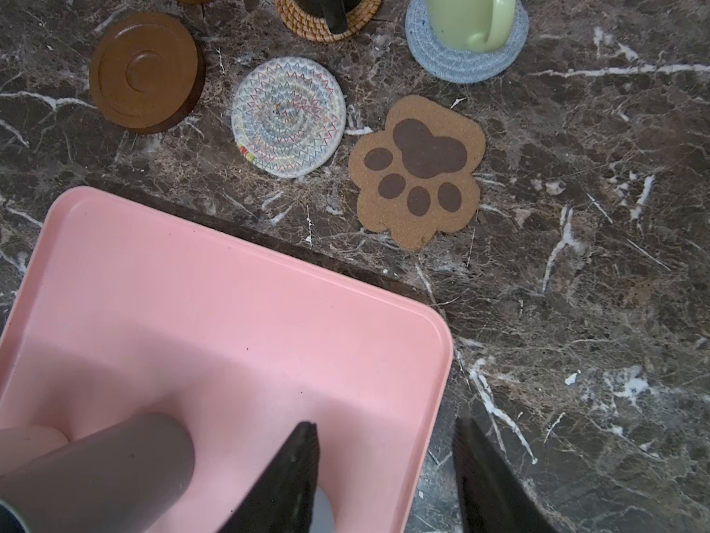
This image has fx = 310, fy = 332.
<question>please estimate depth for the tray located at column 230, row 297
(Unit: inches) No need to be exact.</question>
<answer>11in.</answer>
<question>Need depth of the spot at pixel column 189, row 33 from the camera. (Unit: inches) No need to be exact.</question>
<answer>13in from the camera.</answer>
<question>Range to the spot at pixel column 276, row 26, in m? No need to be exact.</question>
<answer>The depth is 0.30m.</answer>
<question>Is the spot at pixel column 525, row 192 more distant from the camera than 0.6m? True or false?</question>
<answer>false</answer>
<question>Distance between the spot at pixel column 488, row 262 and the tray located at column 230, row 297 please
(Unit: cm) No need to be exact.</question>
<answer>approx 23cm</answer>
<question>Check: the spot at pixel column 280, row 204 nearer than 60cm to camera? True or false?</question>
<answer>true</answer>
